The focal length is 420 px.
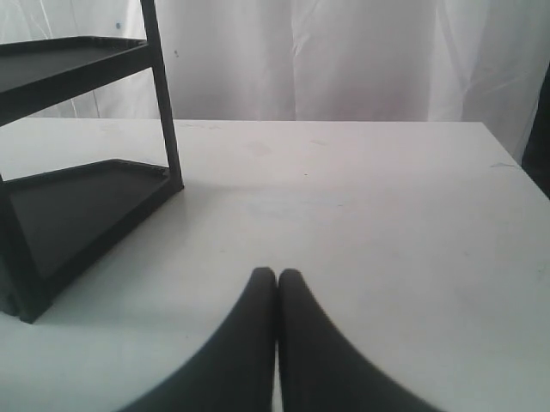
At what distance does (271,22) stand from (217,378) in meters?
0.750

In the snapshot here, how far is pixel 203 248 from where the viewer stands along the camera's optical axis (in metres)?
0.428

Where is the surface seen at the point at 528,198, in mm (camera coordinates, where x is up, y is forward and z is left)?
(-10, 471, -281)

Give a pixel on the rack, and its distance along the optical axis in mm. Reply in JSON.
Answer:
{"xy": [76, 206], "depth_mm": 488}

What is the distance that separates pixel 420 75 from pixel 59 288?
665 millimetres

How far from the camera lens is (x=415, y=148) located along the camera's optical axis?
605mm

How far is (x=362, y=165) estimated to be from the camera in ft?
1.858

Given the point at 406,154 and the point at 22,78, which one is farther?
the point at 406,154

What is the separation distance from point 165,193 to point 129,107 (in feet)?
1.315

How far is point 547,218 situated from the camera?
43.6cm

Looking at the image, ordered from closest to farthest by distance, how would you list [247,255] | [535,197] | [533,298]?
[533,298], [247,255], [535,197]

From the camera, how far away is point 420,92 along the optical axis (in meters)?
0.780

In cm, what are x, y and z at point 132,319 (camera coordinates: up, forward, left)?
(-10.6, 34.7, 11.5)

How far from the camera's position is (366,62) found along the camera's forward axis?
2.505ft

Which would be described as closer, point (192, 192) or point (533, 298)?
point (533, 298)

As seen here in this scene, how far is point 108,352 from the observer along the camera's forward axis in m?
0.320

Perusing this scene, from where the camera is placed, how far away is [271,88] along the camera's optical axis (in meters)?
0.803

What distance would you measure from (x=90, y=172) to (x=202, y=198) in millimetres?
166
